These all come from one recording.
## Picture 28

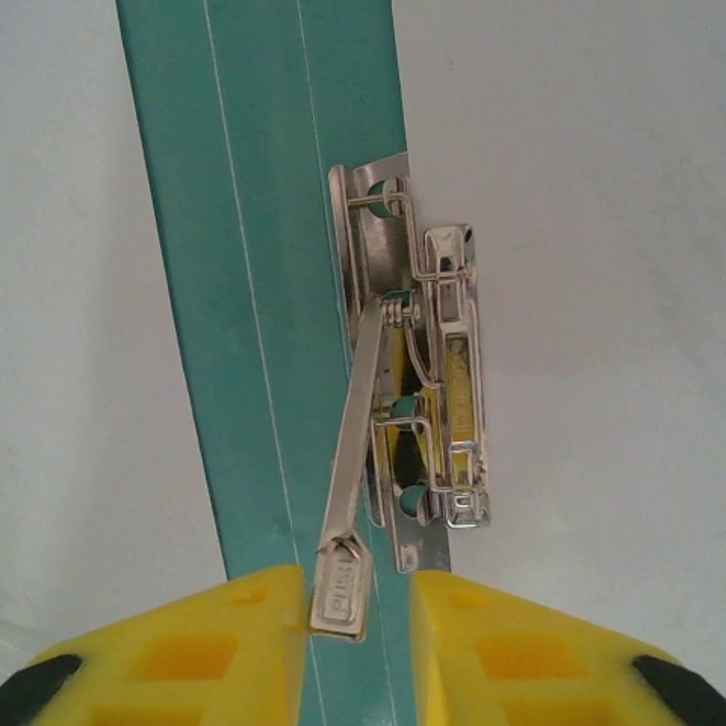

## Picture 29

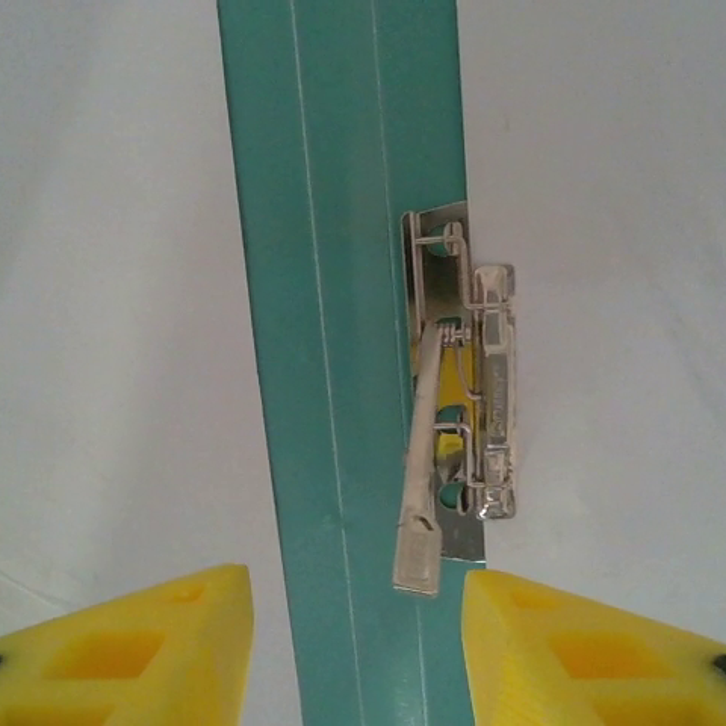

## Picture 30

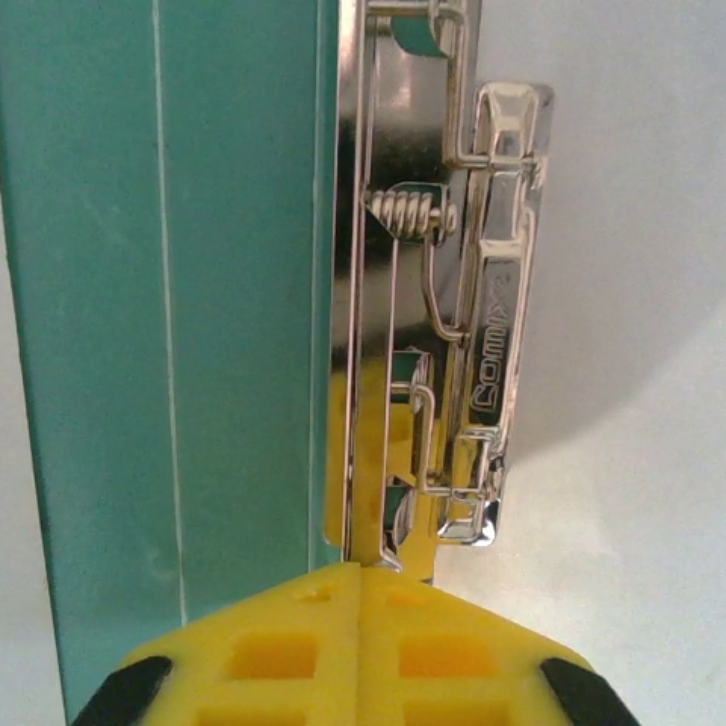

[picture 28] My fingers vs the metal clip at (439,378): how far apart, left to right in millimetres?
right 17 mm
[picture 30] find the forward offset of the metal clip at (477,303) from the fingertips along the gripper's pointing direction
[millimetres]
6 mm
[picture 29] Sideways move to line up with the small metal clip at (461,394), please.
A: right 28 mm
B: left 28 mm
A
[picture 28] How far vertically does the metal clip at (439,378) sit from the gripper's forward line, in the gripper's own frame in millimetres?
up 15 mm
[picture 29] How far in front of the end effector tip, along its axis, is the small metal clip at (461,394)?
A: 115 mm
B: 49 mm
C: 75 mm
C
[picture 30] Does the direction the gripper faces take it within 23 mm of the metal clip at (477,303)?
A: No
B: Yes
A
